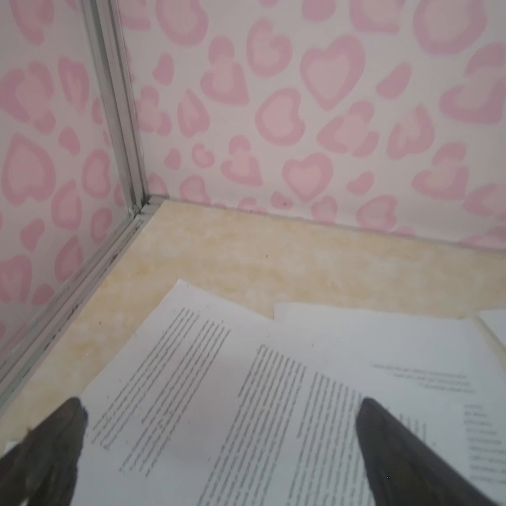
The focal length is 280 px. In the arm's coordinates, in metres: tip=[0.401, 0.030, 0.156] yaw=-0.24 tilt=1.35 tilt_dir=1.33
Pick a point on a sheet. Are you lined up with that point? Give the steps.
Sheet: pixel (432, 352)
Going straight down, the gripper lands: below the image
Gap right in the image ≈ 0.216 m
Gap up in the image ≈ 0.114 m
Image right, in the arm's axes = (cos(yaw), sin(yaw)) = (cos(-0.24), sin(-0.24)) = (0.971, -0.238)
Image up, in the arm's axes = (-sin(yaw), cos(yaw)) = (0.238, 0.971)
Move = gap right × image right + gap up × image up = 0.216 × (0.971, -0.238) + 0.114 × (0.238, 0.971) = (0.237, 0.059) m
Target = tip + move = (0.401, 0.030) + (0.237, 0.059) = (0.638, 0.089) m
Length of the move = √(0.237² + 0.059²) = 0.244 m
Lined up (within 0.02 m)? 0.244 ≥ 0.02, so no
